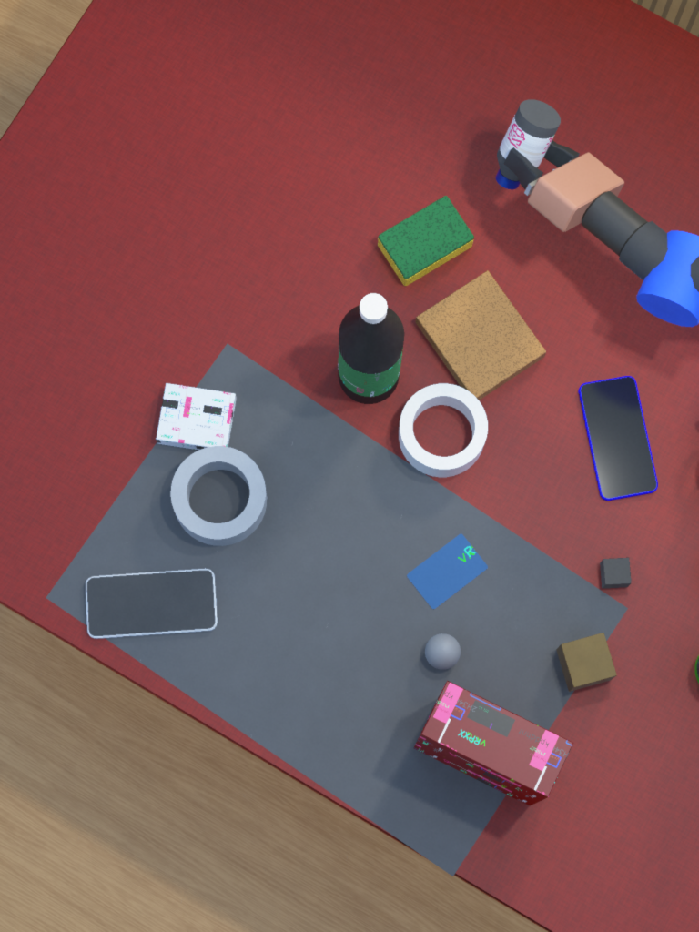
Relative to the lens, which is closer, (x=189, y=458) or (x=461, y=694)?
(x=461, y=694)

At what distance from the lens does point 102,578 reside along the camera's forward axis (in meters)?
2.497

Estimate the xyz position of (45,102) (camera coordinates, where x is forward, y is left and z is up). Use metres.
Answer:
(2.631, 0.388, 0.464)

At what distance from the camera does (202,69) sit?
8.668 ft

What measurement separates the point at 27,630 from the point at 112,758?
0.244 metres

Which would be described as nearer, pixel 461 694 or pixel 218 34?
pixel 461 694

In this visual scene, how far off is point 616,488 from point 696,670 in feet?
0.791

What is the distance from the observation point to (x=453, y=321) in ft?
8.359

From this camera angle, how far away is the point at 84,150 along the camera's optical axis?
8.590 ft

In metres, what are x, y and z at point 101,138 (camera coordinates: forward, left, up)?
(2.622, 0.316, 0.416)

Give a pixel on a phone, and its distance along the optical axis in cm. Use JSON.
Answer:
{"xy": [618, 438], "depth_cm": 253.9}

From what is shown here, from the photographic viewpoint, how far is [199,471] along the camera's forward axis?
98.48 inches

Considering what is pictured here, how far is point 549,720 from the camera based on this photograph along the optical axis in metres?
2.475

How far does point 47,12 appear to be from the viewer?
3.463m

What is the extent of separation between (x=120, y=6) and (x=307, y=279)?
43.9cm

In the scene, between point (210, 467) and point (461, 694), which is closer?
point (461, 694)

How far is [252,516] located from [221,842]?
2.900ft

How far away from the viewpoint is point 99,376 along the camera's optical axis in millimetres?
2558
